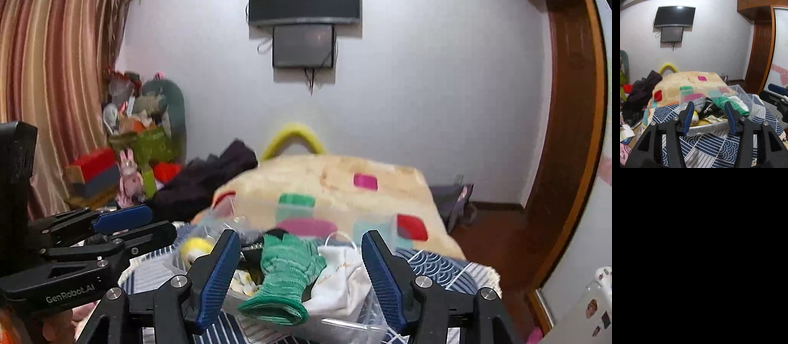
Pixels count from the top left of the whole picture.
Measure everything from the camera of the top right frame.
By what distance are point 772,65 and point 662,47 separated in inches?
76.27

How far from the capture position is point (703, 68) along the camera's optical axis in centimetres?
171.5

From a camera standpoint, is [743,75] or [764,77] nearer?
[764,77]

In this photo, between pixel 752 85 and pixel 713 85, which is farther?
pixel 752 85

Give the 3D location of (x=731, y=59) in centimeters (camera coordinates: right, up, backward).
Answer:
(67.8, 63.2, -185.9)

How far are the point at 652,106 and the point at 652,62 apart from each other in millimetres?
1148

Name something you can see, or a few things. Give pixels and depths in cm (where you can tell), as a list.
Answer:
- beige blanket (689, 80): 74.4 cm
- blue patterned sheet (716, 146): 18.4 cm
- yellow plush (694, 118): 20.1 cm
- clear box (712, 127)

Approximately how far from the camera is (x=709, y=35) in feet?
4.643

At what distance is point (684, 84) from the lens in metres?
0.625

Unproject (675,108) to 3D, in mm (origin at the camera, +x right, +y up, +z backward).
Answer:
(-120, -100, -308)

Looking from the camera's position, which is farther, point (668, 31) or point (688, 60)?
point (688, 60)

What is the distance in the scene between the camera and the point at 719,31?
1.431 metres

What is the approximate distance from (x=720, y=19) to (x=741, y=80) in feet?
6.214

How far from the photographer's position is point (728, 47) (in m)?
1.681

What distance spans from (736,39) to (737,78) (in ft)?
3.848

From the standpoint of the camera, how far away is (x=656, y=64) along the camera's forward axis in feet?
4.240

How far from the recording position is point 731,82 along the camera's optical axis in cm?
217.8

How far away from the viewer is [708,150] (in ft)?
0.564
